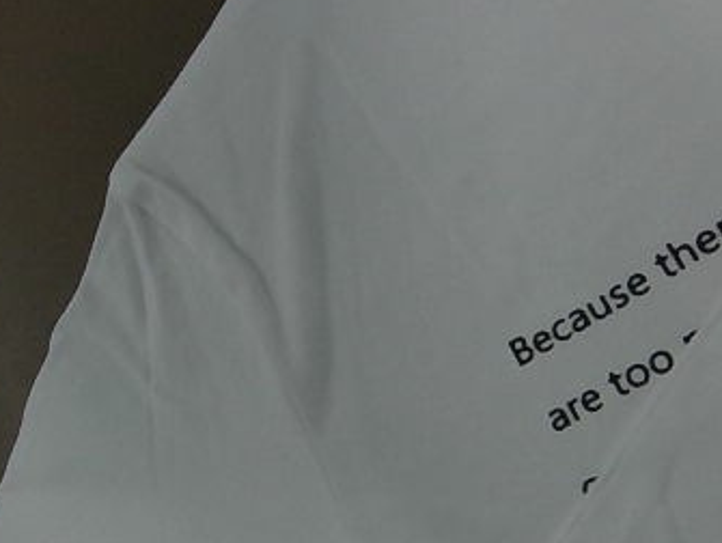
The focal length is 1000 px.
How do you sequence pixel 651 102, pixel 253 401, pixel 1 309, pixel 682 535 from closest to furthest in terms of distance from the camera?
pixel 682 535 → pixel 651 102 → pixel 253 401 → pixel 1 309

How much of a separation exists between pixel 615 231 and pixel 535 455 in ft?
0.236

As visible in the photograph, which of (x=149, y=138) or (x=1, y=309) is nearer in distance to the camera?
(x=149, y=138)

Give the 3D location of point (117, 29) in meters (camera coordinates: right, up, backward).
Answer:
(-0.097, 0.096, -0.399)

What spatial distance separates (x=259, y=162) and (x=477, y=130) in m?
0.083

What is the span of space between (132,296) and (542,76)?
17.3 cm

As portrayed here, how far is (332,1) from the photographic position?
0.356m

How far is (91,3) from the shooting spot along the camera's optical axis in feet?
1.334

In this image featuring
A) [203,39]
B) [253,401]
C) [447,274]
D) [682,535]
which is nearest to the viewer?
[682,535]

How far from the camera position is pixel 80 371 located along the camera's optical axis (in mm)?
390

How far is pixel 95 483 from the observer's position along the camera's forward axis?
0.381 metres

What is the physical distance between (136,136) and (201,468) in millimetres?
131

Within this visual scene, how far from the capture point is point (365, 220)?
1.118 ft

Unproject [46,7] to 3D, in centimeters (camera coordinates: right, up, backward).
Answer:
(-13.1, 11.0, -41.8)

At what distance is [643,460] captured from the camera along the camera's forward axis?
0.952 feet

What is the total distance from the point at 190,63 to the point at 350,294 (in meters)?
0.113

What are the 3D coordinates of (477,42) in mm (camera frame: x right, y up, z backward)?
(37, 74, -330)

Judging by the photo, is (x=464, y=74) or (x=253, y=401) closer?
(x=464, y=74)

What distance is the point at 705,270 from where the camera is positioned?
29.0 centimetres

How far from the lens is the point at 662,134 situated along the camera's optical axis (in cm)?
30.0

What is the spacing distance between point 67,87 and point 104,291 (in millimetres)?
87

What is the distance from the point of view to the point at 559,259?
309mm

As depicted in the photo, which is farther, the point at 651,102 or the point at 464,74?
the point at 464,74
